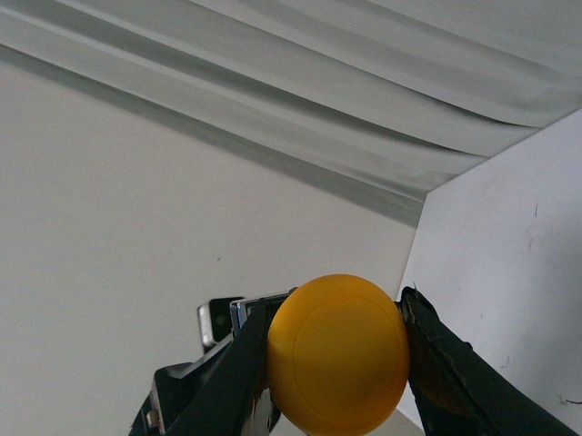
measured depth of the surface at (557, 307) = 40.8 cm
measured depth of the surface at (541, 175) = 50.7 cm
measured depth of the surface at (487, 241) = 58.1 cm
measured depth of the surface at (446, 153) = 66.7 cm
measured depth of the surface at (408, 262) = 86.6 cm
